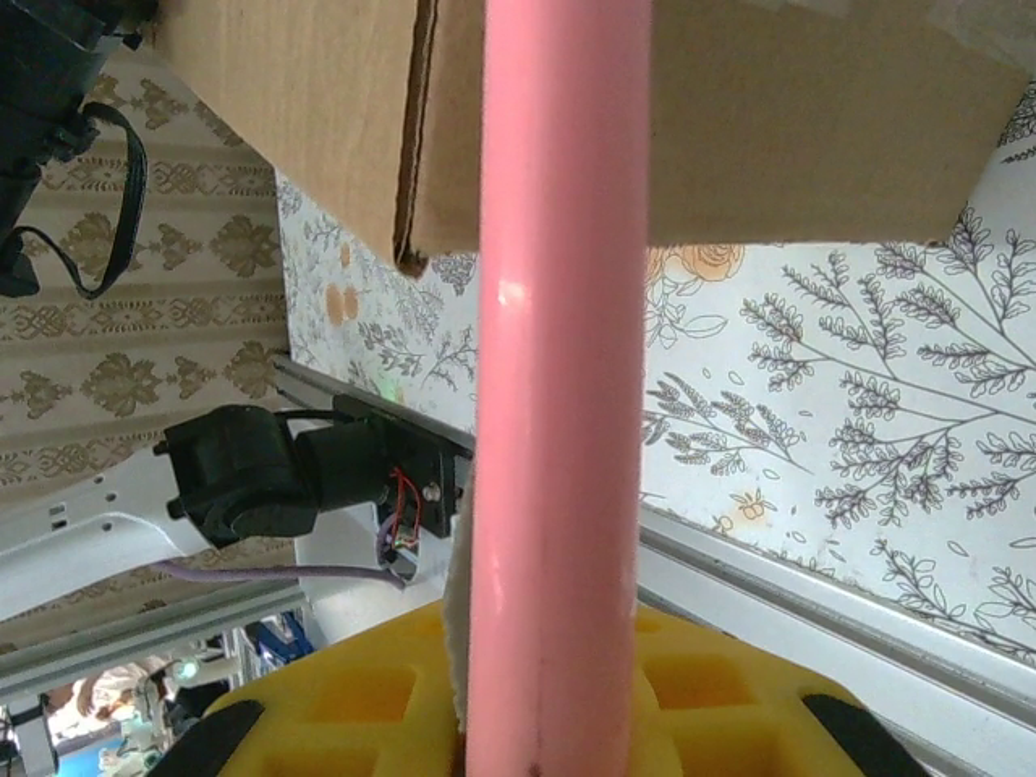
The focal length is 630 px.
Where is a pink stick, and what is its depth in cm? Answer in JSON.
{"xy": [567, 60], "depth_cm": 4.8}
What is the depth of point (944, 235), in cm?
17.0
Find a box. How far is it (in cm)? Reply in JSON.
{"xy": [806, 125], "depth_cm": 12.1}
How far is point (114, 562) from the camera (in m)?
0.380
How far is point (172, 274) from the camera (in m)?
0.672
